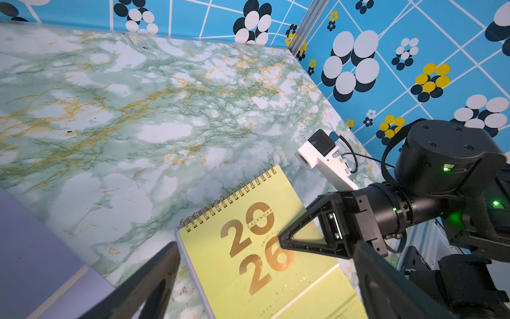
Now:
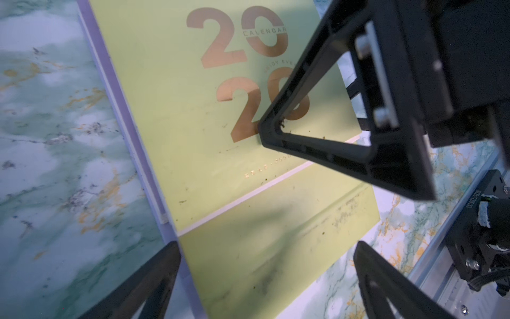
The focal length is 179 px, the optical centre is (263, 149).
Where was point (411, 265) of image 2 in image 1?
out of view
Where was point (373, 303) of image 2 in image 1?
on the gripper
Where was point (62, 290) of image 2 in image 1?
out of view
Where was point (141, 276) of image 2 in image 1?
on the gripper
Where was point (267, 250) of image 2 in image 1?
out of view
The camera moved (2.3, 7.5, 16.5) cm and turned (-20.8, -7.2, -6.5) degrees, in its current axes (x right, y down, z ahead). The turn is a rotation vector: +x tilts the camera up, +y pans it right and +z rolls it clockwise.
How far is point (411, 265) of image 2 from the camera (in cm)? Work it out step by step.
In image 1: out of view, so can't triangulate
Depth by eye ≈ 19.9 cm
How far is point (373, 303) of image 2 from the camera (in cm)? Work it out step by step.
In image 1: it moves with the camera, so can't triangulate
Depth by eye ≈ 8.0 cm
